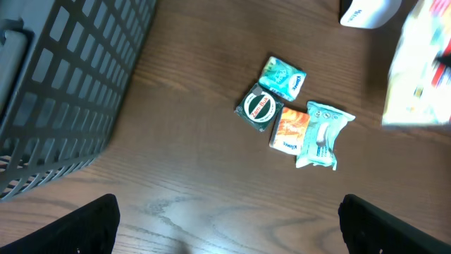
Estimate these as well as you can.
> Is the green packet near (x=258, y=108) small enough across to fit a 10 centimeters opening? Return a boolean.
true
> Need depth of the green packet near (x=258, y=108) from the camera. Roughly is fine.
40 centimeters
